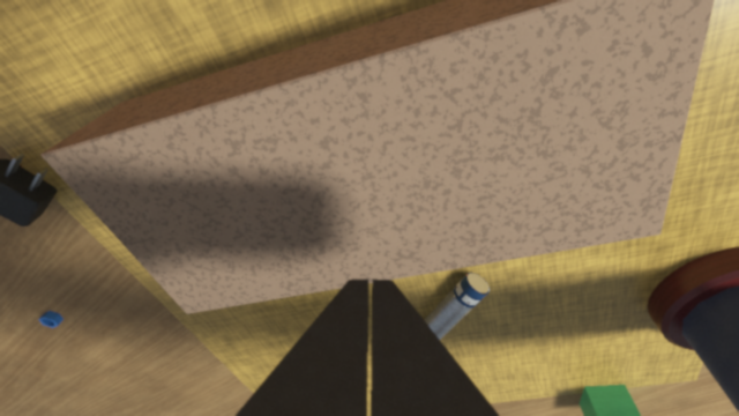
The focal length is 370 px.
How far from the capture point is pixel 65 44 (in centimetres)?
17.5

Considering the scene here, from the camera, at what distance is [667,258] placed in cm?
24.2

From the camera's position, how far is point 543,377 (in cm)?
33.4

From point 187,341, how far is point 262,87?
0.279m

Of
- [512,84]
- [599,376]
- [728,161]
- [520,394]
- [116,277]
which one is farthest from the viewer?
[520,394]

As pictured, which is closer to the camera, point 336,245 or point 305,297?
point 336,245

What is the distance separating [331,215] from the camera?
0.158m

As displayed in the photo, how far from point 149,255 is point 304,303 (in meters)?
0.131

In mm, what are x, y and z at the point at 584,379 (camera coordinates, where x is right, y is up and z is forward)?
(195, -155, 334)

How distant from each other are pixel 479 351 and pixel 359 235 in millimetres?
211

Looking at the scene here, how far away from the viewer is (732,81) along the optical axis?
0.173 metres

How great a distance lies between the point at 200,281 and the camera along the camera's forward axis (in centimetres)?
18.7

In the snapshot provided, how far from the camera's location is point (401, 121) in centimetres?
13.1

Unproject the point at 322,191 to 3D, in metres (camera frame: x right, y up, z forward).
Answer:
(-0.019, 0.007, 0.150)

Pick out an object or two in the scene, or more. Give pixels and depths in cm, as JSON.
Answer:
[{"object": "nut", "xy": [51, 319], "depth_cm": 29.9}, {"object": "plug", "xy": [23, 192], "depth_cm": 21.1}, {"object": "battery", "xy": [457, 304], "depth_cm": 25.3}, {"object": "box", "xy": [400, 148], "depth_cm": 13.7}, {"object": "block", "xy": [607, 401], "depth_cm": 32.7}]

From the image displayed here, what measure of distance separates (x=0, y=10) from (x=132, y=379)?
335 mm

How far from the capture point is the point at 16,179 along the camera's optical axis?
212mm

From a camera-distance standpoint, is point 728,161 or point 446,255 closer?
point 446,255
